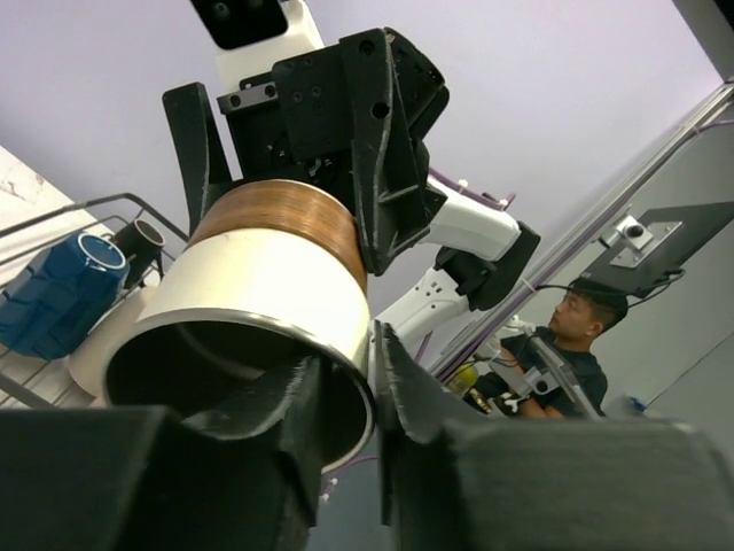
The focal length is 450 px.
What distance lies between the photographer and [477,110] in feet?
2.582

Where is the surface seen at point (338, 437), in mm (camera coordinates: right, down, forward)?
(-12, 52, 147)

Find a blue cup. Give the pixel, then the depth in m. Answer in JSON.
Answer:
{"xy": [57, 293], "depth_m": 0.402}

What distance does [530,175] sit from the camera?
83.1cm

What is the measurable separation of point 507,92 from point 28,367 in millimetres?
790

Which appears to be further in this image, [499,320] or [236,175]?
[499,320]

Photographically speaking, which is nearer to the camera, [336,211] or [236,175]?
[336,211]

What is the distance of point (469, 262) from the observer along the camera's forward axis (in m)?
0.564

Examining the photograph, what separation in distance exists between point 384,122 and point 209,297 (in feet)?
0.408

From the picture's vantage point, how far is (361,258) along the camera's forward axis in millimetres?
176

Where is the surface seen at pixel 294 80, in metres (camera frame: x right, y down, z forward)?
(-0.039, -0.097, 0.219)

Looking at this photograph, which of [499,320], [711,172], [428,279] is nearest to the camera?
[428,279]

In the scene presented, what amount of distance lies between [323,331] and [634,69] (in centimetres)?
91.0

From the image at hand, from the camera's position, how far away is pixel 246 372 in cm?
17.4

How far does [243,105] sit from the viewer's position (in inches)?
9.29

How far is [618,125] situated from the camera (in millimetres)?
820

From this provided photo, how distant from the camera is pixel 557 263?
0.856 metres

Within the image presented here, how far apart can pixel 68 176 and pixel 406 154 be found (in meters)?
0.775
